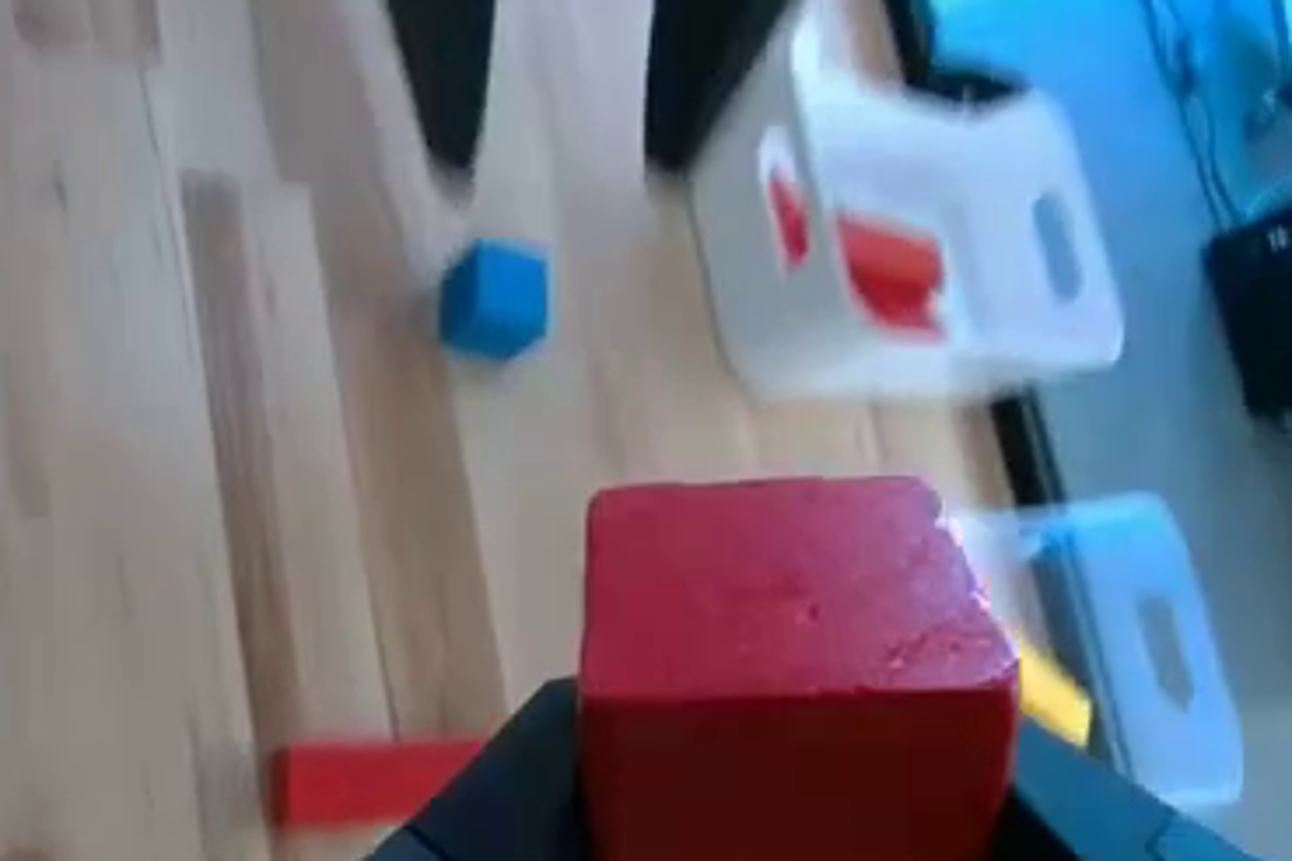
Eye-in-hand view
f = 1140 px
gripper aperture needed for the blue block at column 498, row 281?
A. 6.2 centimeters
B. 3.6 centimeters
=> B
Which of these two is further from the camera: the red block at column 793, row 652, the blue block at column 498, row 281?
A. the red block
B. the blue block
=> B
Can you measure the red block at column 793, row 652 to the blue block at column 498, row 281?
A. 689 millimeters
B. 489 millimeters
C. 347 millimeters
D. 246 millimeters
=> C
